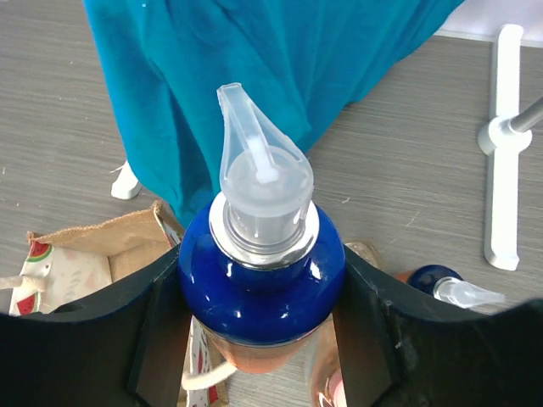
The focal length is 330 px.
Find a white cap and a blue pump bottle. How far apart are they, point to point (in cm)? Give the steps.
White cap: at (266, 174), depth ≈ 7.5 cm
Blue pump bottle: at (263, 254), depth ≈ 8.6 cm
Gap in the image plane ≈ 2.0 cm
Depth gap = 8.6 - 7.5 = 1.1 cm
Distance = √(gap in the image plane² + depth gap²) = √(2.0² + 1.1²) = 2.3 cm
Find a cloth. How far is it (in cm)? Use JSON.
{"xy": [306, 58], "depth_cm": 24.1}
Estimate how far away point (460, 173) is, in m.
0.46
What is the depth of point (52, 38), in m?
0.59
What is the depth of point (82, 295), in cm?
39.5
